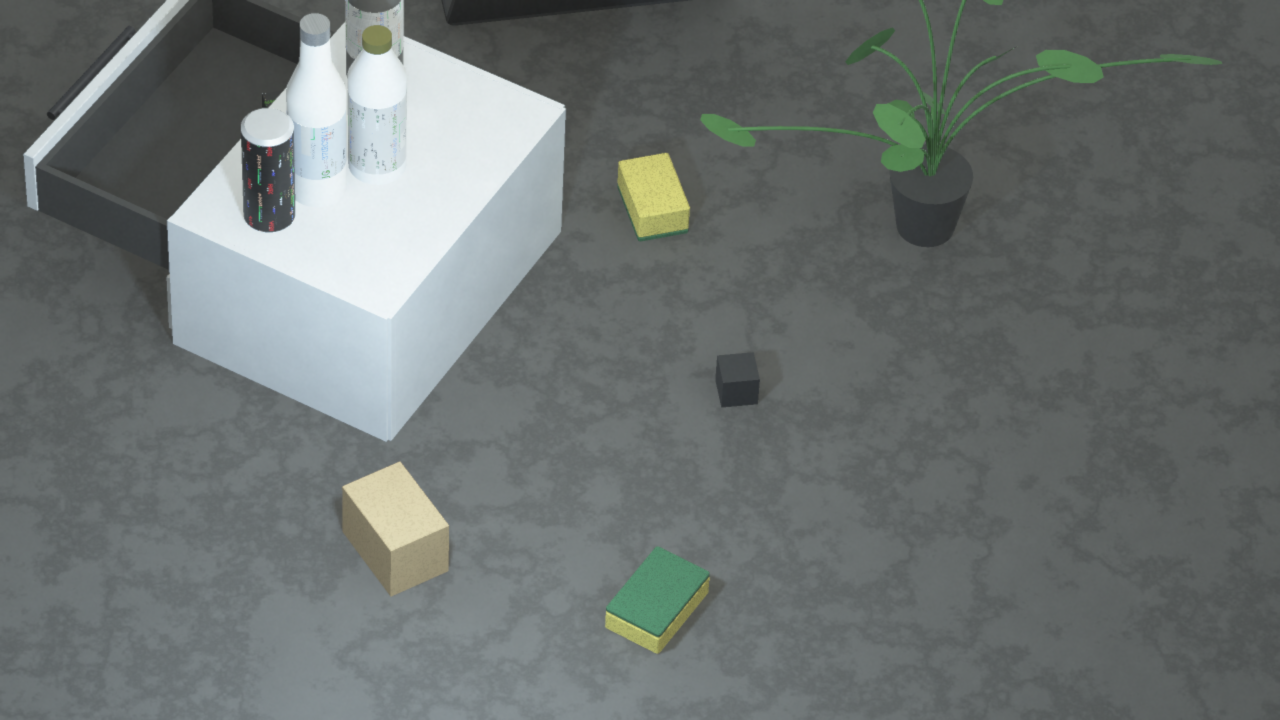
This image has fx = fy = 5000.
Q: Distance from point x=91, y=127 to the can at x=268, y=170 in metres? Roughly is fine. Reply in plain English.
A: My estimate is 0.3 m.
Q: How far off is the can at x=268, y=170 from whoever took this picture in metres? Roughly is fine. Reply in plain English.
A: Maybe 5.0 m.
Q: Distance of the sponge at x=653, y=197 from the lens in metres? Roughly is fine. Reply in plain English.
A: Estimated at 5.3 m.
